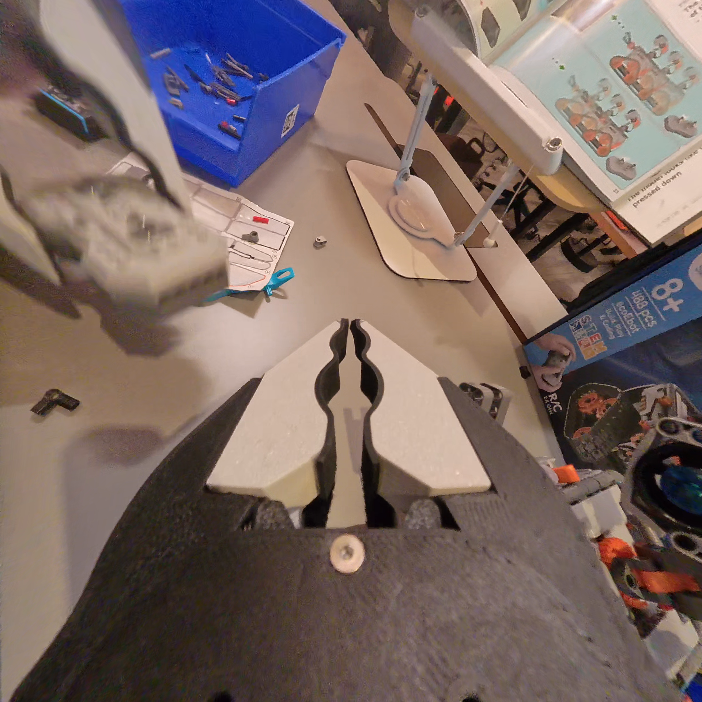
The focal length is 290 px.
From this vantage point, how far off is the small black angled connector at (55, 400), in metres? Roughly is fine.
0.17
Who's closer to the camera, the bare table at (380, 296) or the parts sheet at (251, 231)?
parts sheet
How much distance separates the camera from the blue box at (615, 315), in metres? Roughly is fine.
0.31
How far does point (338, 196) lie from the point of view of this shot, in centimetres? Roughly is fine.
40
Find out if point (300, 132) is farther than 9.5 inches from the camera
Yes
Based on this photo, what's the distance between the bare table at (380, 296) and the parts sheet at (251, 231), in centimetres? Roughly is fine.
15
